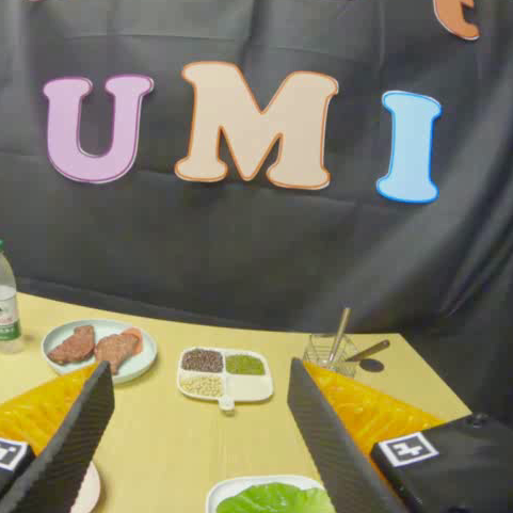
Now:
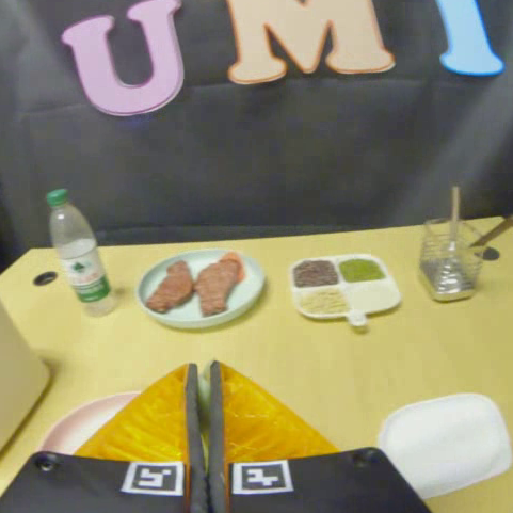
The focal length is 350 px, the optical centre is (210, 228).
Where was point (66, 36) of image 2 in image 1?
[47, 89]
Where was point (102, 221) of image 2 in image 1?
[32, 270]
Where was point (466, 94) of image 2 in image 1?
[392, 219]
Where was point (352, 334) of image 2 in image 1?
[219, 415]
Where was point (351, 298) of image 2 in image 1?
[227, 386]
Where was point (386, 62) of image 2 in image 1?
[321, 181]
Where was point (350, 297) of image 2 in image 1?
[227, 385]
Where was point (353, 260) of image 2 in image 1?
[241, 355]
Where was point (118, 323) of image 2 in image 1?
[20, 364]
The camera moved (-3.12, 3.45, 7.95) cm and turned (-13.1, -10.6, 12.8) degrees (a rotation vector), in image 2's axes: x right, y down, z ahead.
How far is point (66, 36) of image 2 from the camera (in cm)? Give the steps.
Same point in image 1: (47, 89)
Lens distortion: too large to triangulate
Depth ~ 71.4 cm
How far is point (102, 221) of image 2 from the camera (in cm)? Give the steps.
Same point in image 1: (32, 270)
Lens distortion: too large to triangulate
Depth ~ 92.6 cm
